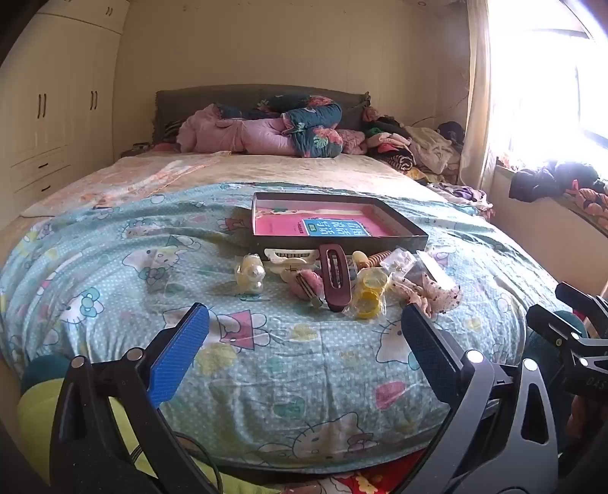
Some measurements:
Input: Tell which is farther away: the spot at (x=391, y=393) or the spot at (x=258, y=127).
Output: spot at (x=258, y=127)
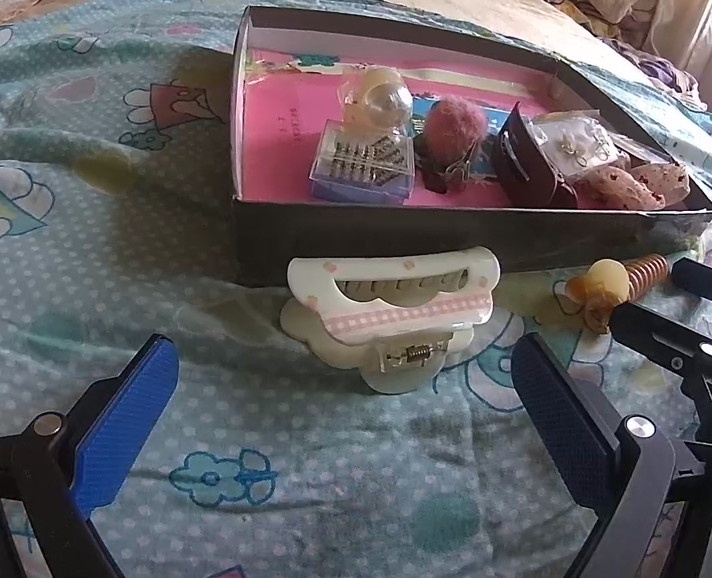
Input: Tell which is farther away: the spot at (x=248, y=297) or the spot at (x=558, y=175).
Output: spot at (x=558, y=175)
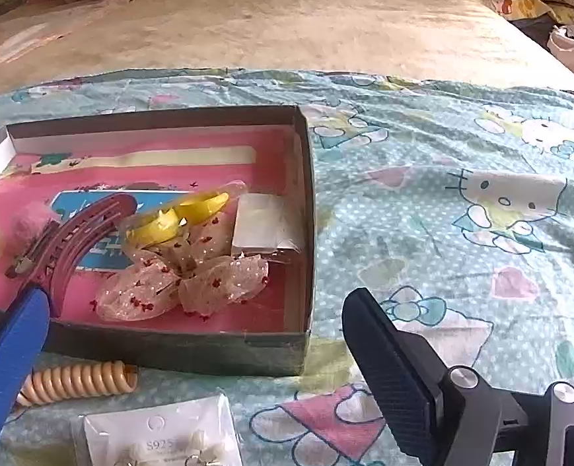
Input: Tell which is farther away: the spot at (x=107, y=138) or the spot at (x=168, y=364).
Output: spot at (x=107, y=138)
